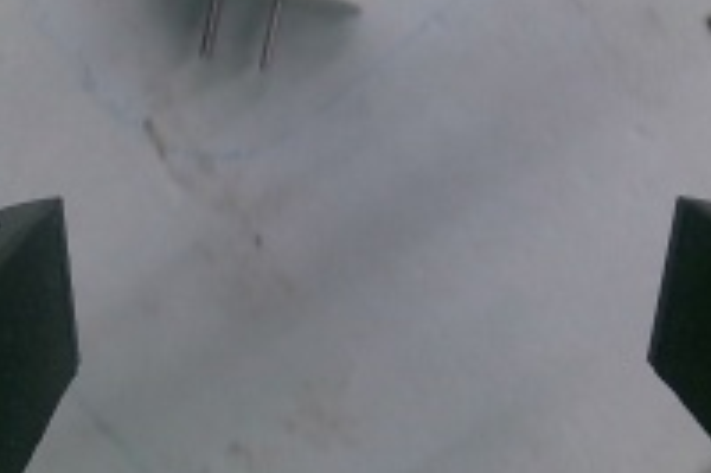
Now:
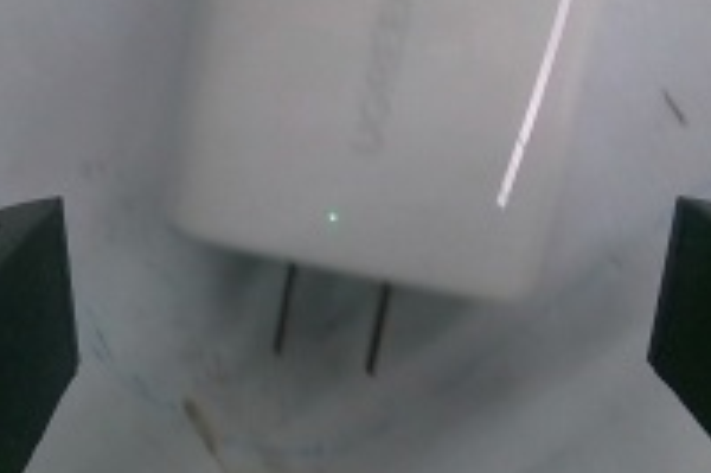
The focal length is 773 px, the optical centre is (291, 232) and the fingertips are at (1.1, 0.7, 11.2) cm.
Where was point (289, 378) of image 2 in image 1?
[217, 99]
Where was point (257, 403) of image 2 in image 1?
[195, 119]
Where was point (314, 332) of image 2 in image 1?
[234, 65]
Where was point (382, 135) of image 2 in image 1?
out of view
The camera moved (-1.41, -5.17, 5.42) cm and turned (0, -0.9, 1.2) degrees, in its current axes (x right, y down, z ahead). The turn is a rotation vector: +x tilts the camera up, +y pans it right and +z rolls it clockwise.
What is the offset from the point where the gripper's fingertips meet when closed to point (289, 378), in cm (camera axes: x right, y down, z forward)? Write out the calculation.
Same point in image 1: (217, 99)
Lens distortion: small
Without the rotation = (217, 99) rotated by (0, 0.9, -1.2) degrees = (226, 101)
Disparity in y = 101 - 378 = -277 px
Pixels from centre = 101 - 232 = -131 px
Depth = (focal length * move down - pixels from centre * move ahead) / disparity = (773 * (-5.17) - (-131) * 5.42) / (-277) = (-3996.41 - (-710.02)) / (-277) = -3286.39 / (-277) = 11.9 cm
Right of the camera = (x - centre x) * depth / focal length = (289 - 291) * 11.9 / 773 = 0.0 cm
Down from the camera = (y - centre y) * depth / focal length = (378 - 232) * 11.9 / 773 = 2.2 cm
Offset = (right, down, depth) - fingertips = (0.0, 2.2, 11.9) - (1.1, 0.7, 11.2) = (-1.1, 1.5, 0.7) cm
Is that point where the fingertips would close? maybe
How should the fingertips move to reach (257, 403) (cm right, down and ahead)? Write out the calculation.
Same point in image 1: (195, 119)
Lens distortion: small
Without the rotation = (195, 119) rotated by (0, 0.9, -1.2) degrees = (205, 121)
Disparity in y = 121 - 403 = -282 px
Pixels from centre = 121 - 232 = -111 px
Depth = (focal length * move down - pixels from centre * move ahead) / disparity = (773 * (-5.17) - (-111) * 5.42) / (-282) = (-3996.41 - (-601.62)) / (-282) = -3394.79 / (-282) = 12.0 cm
Right of the camera = (x - centre x) * depth / focal length = (257 - 291) * 12.0 / 773 = -0.5 cm
Down from the camera = (y - centre y) * depth / focal length = (403 - 232) * 12.0 / 773 = 2.7 cm
Offset = (right, down, depth) - fingertips = (-0.5, 2.7, 12.0) - (1.1, 0.7, 11.2) = (-1.6, 2.0, 0.8) cm
Is that point where the fingertips would close? no
